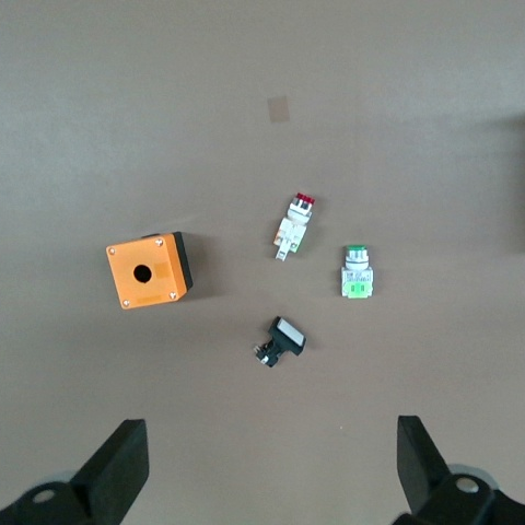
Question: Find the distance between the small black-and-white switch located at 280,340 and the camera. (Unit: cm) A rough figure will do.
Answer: Approx. 54 cm.

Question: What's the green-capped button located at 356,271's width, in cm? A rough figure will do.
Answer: Approx. 4 cm.

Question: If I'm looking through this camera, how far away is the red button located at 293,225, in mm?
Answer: Approx. 514 mm.

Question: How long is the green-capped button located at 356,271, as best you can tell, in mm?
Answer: Approx. 65 mm.

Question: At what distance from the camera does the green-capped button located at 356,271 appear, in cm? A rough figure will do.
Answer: Approx. 53 cm.

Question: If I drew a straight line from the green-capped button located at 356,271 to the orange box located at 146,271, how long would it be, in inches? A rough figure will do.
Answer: Approx. 10 in.

